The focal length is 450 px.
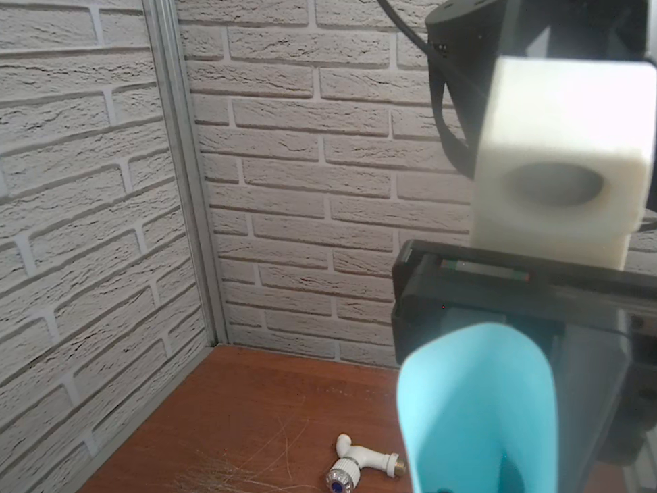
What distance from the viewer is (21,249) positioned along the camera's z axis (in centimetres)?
61.7

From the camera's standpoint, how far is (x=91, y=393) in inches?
28.27

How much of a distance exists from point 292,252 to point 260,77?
0.273 m

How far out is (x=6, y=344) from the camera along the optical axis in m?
0.611

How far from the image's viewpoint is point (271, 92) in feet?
2.405

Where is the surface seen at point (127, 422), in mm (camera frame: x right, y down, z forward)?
(-291, 252, 778)

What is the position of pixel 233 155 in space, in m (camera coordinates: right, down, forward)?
(-0.145, -0.140, 0.803)

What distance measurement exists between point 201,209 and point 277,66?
27.6 centimetres

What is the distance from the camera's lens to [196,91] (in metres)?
0.786

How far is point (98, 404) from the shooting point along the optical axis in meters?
0.731

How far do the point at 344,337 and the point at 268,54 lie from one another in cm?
46.6

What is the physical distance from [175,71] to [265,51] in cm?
14.9

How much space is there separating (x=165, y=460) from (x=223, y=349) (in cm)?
22.9

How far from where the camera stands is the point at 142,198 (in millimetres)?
770

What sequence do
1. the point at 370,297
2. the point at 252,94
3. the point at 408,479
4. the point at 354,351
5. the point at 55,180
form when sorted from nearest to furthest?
the point at 408,479, the point at 55,180, the point at 252,94, the point at 370,297, the point at 354,351

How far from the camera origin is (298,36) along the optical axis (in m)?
0.684

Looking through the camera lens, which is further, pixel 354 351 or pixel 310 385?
pixel 354 351

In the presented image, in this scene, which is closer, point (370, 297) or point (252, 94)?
point (252, 94)

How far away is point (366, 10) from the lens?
0.630 m

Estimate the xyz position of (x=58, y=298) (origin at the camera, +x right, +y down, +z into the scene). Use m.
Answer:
(-0.326, 0.061, 0.663)

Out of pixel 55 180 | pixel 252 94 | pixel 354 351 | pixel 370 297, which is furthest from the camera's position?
pixel 354 351

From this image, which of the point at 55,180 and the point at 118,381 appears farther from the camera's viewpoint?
the point at 118,381

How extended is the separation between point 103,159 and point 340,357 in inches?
19.02
